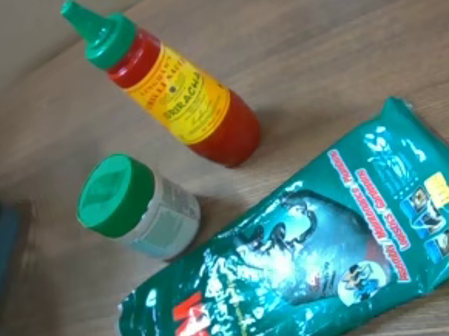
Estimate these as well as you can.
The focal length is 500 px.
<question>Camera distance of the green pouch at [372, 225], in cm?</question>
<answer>approx. 32.1 cm</answer>
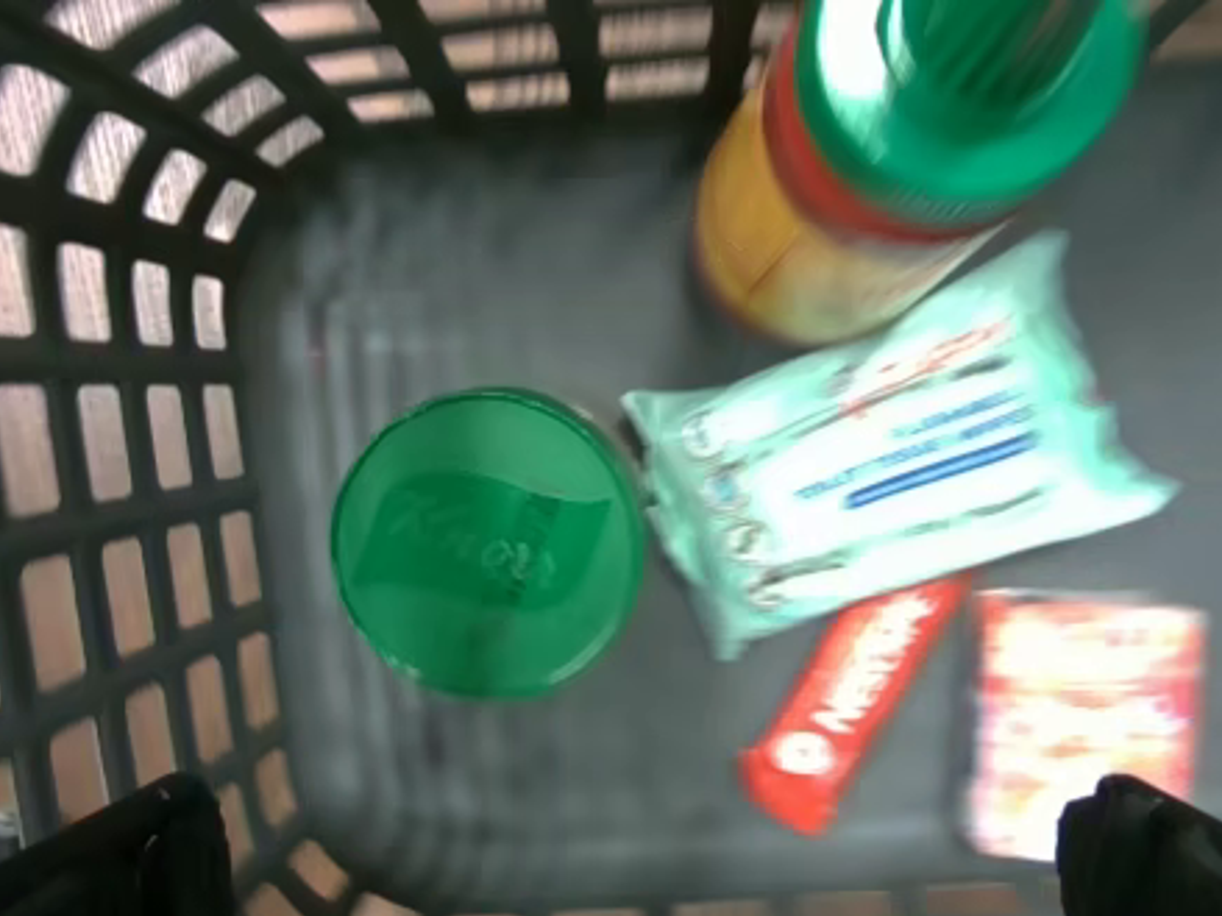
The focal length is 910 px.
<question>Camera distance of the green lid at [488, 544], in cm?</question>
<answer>approx. 18.5 cm</answer>
